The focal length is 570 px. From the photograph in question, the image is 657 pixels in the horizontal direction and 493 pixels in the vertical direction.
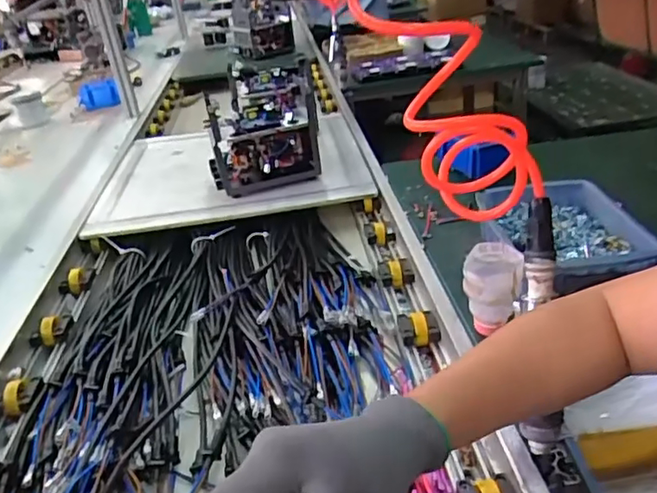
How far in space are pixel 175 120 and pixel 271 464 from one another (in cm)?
169.2

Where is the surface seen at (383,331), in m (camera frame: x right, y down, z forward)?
(0.082, 0.128, 0.860)

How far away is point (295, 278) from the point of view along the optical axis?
3.119ft

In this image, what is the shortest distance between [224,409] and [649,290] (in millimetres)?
524

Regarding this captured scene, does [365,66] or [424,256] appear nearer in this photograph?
[424,256]

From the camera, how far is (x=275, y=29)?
221.3cm

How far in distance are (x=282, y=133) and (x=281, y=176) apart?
0.101 m

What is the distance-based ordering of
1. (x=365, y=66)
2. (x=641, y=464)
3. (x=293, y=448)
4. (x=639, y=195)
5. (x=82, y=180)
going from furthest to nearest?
1. (x=365, y=66)
2. (x=82, y=180)
3. (x=639, y=195)
4. (x=641, y=464)
5. (x=293, y=448)

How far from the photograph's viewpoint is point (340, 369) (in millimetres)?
765

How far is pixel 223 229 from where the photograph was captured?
1107 mm

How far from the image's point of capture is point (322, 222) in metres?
1.142

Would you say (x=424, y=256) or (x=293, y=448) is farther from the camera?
(x=424, y=256)

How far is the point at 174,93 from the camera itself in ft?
6.950

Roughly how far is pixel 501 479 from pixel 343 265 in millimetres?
461

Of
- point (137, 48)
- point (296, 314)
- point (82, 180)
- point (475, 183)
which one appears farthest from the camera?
point (137, 48)

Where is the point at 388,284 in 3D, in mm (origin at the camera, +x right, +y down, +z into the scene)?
(95, 60, 911)

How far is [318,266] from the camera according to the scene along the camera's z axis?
37.69 inches

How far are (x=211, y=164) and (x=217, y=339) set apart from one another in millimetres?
505

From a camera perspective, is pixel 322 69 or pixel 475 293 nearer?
pixel 475 293

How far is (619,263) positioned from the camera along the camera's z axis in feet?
2.311

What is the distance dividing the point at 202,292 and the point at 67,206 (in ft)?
2.488

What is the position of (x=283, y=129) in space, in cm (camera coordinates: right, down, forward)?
(-8.7, -23.0, 112.5)

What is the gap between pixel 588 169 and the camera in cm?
111.9
